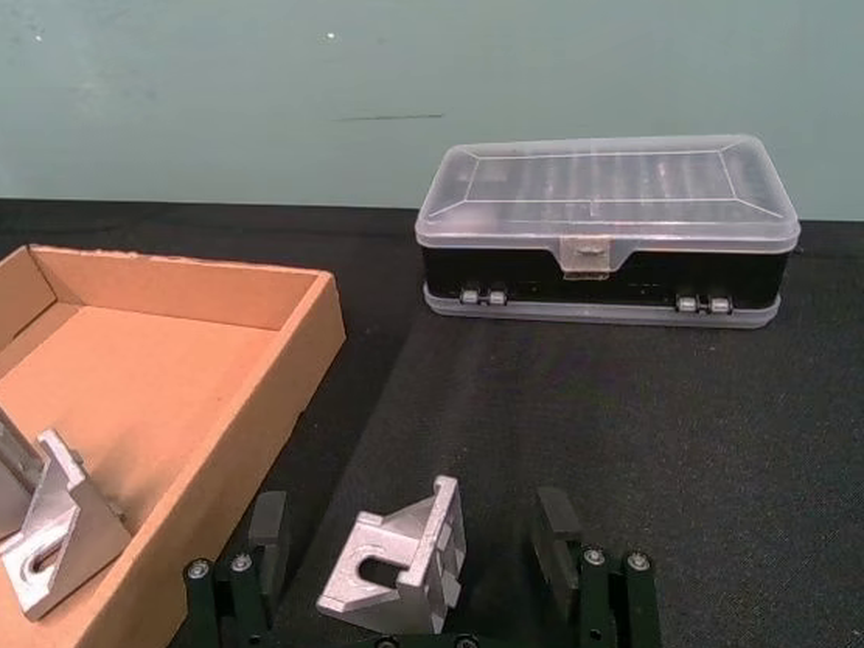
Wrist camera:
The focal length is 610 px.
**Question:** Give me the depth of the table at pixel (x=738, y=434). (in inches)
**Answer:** 8.8 in

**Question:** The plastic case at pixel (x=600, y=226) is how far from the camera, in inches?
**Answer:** 10.3 in

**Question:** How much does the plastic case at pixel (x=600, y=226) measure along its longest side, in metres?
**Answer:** 0.154 m

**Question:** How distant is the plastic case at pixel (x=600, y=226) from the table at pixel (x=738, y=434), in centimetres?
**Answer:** 9.7 cm

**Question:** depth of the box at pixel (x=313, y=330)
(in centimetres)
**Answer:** 26.9 cm

